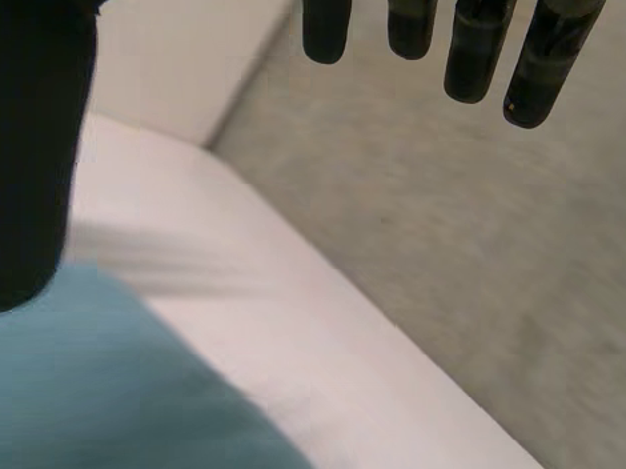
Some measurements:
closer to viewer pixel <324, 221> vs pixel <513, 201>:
pixel <513, 201>
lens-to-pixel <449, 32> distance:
70.4 cm
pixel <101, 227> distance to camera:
46.6 cm
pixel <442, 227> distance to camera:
68.5 cm
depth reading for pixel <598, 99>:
60.1 cm
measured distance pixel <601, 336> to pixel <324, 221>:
38.9 cm
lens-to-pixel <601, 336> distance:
57.5 cm
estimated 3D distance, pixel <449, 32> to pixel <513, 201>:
24.6 cm
